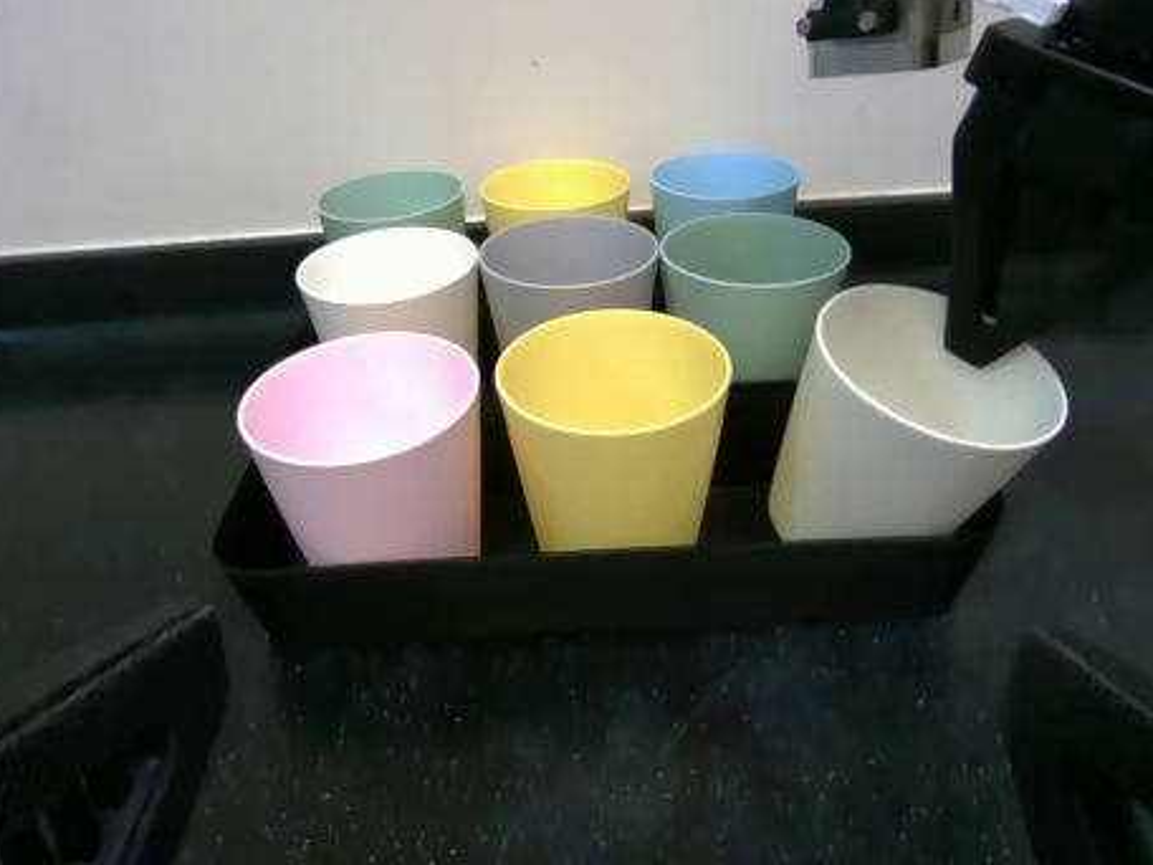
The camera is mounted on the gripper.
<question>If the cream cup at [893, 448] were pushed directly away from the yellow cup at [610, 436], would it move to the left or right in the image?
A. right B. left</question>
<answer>A</answer>
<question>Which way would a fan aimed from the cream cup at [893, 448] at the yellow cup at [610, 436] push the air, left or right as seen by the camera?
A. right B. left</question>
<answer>B</answer>
